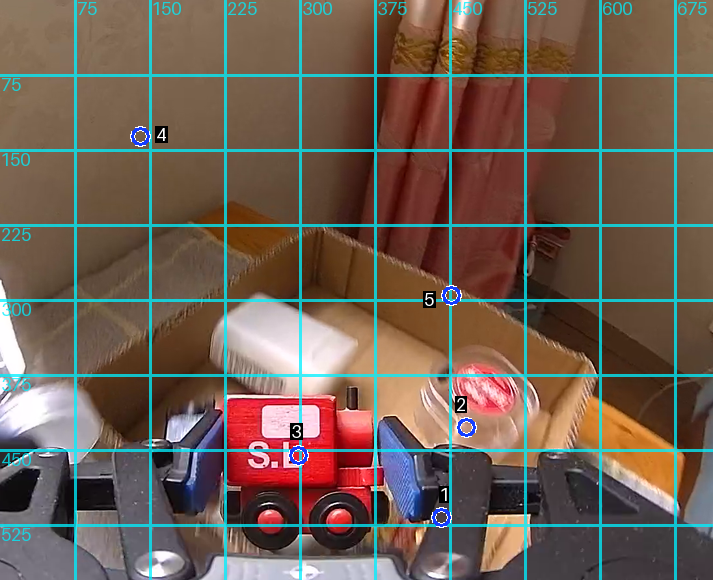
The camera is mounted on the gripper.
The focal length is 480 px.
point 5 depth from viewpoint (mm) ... 370
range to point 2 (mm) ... 311
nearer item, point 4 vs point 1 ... point 1
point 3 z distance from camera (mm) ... 125
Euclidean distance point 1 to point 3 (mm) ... 61
